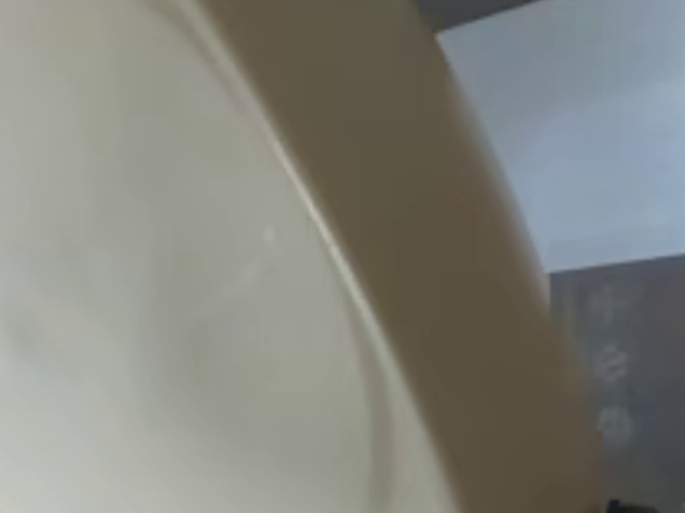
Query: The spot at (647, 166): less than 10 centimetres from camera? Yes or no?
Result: no
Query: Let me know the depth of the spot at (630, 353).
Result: Close to 25.8 centimetres.
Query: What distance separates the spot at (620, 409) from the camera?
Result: Maybe 26.0 centimetres.
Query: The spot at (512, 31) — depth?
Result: That's 28.2 centimetres.
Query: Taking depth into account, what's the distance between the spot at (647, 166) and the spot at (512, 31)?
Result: approx 5.6 centimetres
